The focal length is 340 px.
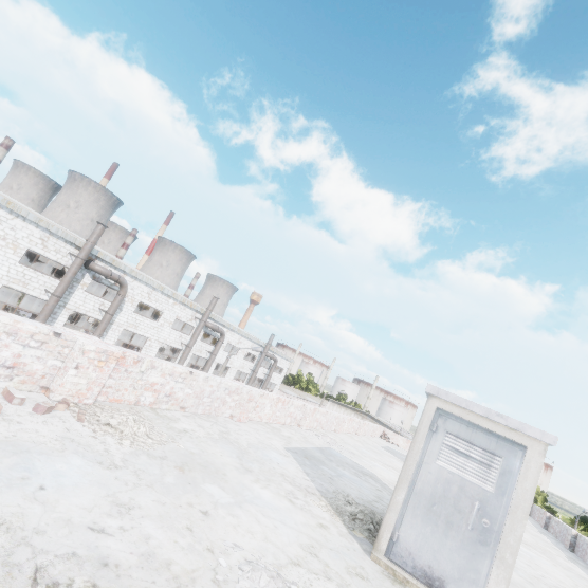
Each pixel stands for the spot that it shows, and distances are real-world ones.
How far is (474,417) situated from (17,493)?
15.9 feet

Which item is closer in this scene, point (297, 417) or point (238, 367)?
point (297, 417)

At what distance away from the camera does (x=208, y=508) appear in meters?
3.62

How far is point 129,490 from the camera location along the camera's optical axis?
10.6ft

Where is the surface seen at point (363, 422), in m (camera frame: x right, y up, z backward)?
(3.95, -7.42, -19.69)

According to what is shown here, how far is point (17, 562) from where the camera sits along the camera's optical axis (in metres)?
1.96

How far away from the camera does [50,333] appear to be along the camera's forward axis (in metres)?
4.21

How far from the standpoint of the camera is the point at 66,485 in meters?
2.82

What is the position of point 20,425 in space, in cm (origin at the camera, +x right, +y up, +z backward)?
(-276, -133, -337)

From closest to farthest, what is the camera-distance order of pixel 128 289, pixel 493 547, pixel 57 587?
pixel 57 587, pixel 493 547, pixel 128 289

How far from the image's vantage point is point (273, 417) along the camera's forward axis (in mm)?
10185

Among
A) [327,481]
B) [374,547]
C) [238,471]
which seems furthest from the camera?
[327,481]

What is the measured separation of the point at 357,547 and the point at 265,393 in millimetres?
5150

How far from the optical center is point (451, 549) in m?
4.12

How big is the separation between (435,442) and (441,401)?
541 millimetres

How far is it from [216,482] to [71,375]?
2.35 m

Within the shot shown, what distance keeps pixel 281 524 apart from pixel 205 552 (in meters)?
1.46

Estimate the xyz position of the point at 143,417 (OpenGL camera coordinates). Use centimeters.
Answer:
(-239, -195, -532)

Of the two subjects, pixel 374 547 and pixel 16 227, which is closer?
pixel 374 547

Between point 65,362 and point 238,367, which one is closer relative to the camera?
point 65,362

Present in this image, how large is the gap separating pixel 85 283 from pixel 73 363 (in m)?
22.7

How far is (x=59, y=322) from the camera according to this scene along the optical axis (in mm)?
22913

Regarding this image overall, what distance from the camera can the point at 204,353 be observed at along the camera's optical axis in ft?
119
